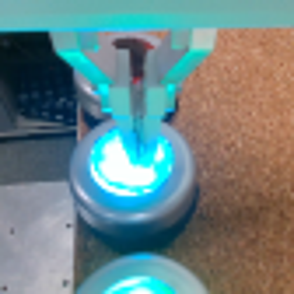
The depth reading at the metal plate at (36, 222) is 69.1 cm.
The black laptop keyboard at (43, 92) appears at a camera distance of 193.0 cm.
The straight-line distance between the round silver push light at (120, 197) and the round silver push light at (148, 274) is 3.7 cm.
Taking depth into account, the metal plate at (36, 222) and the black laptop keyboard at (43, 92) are 135.4 cm apart.
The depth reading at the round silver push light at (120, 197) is 17.4 cm.
